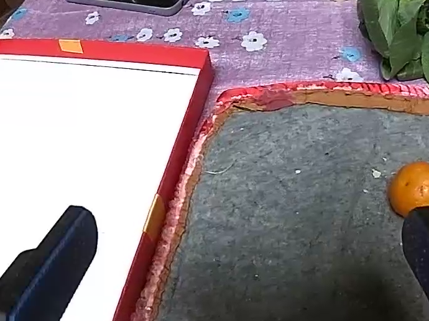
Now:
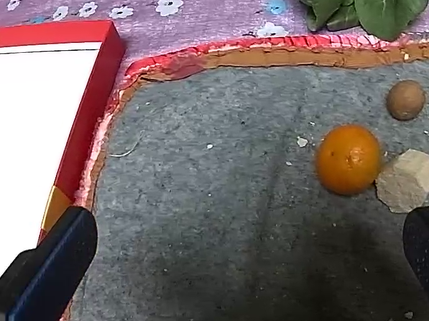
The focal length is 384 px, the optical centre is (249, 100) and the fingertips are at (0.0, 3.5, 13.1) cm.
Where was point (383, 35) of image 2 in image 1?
out of view
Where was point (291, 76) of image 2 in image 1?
[367, 117]
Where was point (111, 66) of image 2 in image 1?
[204, 91]
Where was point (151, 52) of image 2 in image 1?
[240, 83]
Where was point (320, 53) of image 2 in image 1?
[392, 100]
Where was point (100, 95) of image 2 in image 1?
[196, 117]
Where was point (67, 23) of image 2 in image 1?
[161, 46]
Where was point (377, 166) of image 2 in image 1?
out of view
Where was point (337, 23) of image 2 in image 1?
[406, 74]
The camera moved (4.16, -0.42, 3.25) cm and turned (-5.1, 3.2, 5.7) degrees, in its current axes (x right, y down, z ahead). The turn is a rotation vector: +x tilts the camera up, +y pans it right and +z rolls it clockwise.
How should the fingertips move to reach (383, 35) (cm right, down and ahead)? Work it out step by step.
Match in image 1: out of view, so can't triangulate
Depth by eye ~ 23.0 cm
Right of the camera ~ 8.5 cm
Down from the camera ~ -4.1 cm
Offset = (right, down, depth) - fingertips = (8.5, -4.1, 23.0) - (0.0, 3.5, 13.1) = (8.5, -7.6, 9.9) cm
Is that point where the fingertips would close? no
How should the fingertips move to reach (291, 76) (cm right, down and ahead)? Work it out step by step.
Match in image 1: (367, 117)
Lens distortion: too large to triangulate
Depth by eye ~ 22.2 cm
Right of the camera = (x - centre x) * depth / focal length = (291 - 249) * 22.2 / 384 = 2.4 cm
Down from the camera = (y - centre y) * depth / focal length = (76 - 100) * 22.2 / 384 = -1.4 cm
Offset = (right, down, depth) - fingertips = (2.4, -1.4, 22.2) - (0.0, 3.5, 13.1) = (2.4, -4.9, 9.1) cm
Is that point where the fingertips would close? no
